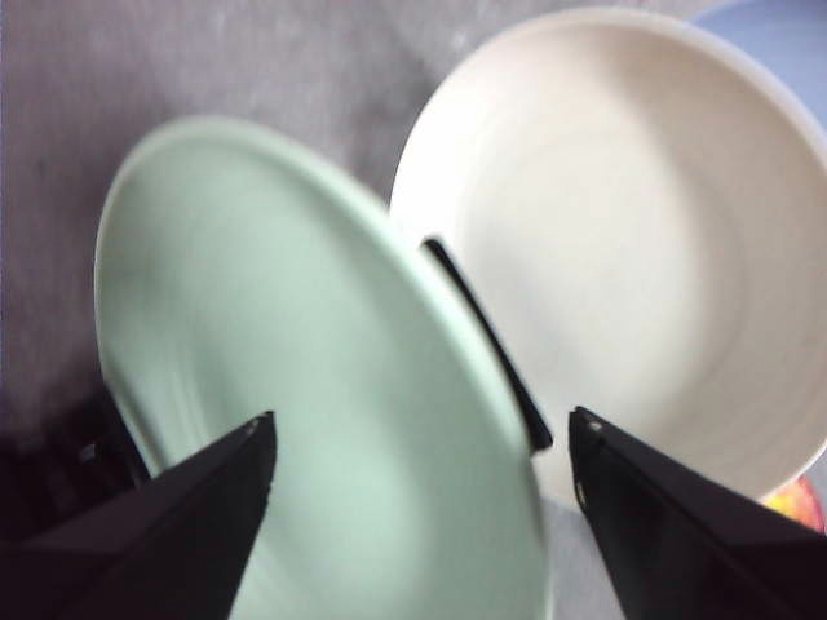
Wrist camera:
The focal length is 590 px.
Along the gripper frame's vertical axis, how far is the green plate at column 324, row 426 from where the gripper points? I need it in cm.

down by 3.0 cm

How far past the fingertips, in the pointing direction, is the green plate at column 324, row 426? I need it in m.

0.058 m

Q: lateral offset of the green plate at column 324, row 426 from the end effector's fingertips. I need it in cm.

left by 3.2 cm

